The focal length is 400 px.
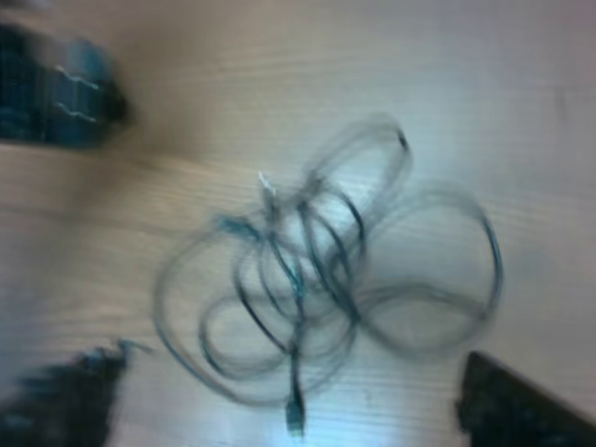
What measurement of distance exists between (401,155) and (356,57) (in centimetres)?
10.5

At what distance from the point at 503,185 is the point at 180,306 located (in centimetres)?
33.5

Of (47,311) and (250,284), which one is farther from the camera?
(47,311)

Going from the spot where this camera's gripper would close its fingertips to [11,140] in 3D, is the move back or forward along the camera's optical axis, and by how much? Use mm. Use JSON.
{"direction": "forward", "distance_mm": 145}

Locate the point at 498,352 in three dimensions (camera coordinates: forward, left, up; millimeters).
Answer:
(369, -184, -118)

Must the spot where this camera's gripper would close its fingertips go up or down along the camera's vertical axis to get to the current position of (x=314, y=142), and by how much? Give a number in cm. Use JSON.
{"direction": "up", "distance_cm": 11.4}

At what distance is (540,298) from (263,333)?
260 mm

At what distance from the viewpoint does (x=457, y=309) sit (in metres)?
0.374

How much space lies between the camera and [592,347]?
35.7cm

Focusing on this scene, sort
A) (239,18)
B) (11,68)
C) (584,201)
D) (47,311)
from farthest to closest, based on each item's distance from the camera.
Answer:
(47,311), (239,18), (584,201), (11,68)

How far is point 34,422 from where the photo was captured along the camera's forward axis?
0.200 ft

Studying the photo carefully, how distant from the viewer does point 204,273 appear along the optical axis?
0.410 meters

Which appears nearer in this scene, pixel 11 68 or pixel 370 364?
pixel 11 68

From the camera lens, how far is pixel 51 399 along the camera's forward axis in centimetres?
6.6

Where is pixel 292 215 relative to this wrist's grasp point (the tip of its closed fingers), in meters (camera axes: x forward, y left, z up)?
(0.303, 0.005, 0.042)

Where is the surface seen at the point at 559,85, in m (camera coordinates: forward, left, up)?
(0.363, -0.237, 0.126)

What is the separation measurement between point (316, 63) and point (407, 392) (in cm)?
32.9

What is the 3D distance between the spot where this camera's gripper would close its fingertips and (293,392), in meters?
0.328

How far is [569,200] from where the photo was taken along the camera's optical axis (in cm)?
36.1

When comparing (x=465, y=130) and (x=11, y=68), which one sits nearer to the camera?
(x=11, y=68)

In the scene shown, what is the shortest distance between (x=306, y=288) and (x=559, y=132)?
0.897 ft

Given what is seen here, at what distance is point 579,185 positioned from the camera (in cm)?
36.0

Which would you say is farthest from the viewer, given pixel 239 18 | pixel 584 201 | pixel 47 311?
pixel 47 311

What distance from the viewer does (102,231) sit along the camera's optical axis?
0.427 m

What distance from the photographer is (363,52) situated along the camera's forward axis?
0.389 metres

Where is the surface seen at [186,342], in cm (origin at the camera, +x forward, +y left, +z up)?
(41.2, 11.4, -12.2)

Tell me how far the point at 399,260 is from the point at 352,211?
6.4 cm
